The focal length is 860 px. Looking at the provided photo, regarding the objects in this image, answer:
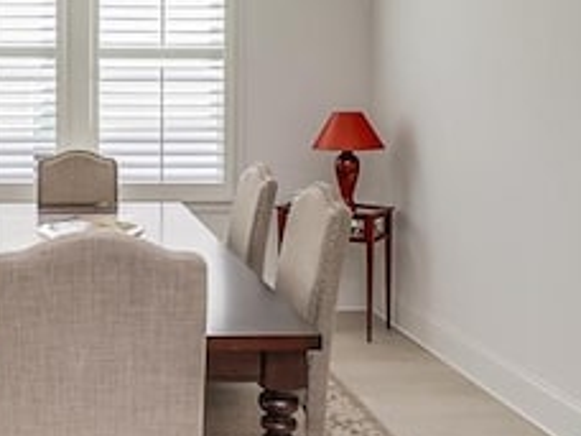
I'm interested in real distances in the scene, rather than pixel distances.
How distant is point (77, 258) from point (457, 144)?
2994 millimetres

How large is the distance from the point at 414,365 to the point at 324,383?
82.4 inches

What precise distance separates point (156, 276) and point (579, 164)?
7.14 feet

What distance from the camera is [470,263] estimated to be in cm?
427

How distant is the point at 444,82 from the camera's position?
4446 mm

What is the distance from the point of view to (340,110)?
17.7 feet

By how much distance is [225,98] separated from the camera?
17.1 feet

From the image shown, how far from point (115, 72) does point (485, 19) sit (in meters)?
2.13

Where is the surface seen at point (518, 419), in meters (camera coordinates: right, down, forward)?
(0.85, 0.76, 3.82)

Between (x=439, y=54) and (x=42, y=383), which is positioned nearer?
(x=42, y=383)

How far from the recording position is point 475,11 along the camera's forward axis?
410 centimetres

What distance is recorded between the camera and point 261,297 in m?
2.30

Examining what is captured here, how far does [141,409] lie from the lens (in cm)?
176

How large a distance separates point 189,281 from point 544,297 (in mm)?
2306

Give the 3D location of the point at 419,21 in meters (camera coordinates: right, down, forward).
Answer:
(0.66, -1.05, 4.70)

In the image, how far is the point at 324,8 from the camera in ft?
17.3

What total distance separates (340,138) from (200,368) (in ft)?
10.1

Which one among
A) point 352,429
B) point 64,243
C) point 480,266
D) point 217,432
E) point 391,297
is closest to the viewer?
point 64,243

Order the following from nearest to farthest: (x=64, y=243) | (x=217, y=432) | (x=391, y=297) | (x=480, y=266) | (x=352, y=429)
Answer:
(x=64, y=243) < (x=217, y=432) < (x=352, y=429) < (x=480, y=266) < (x=391, y=297)

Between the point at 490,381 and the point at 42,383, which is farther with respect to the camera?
the point at 490,381

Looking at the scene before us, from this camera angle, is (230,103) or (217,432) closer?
(217,432)

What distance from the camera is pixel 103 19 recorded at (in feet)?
16.2

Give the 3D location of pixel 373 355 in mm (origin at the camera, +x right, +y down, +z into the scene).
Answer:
(372, 659, 4594)
